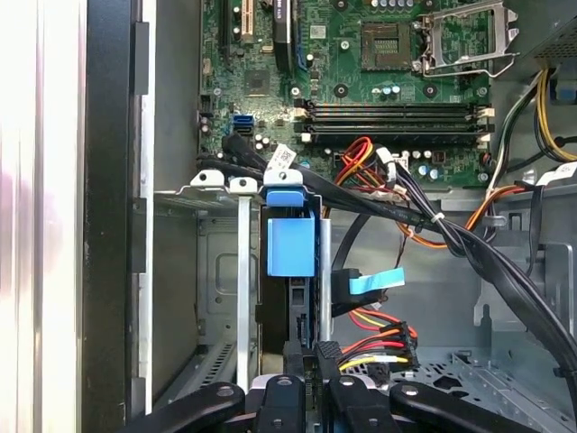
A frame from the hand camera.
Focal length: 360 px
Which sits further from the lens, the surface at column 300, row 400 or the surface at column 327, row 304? The surface at column 327, row 304
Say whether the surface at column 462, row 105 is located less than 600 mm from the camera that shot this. Yes
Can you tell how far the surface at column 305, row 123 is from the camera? 291 mm
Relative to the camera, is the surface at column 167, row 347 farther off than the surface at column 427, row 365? No
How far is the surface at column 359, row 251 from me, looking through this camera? 317 mm
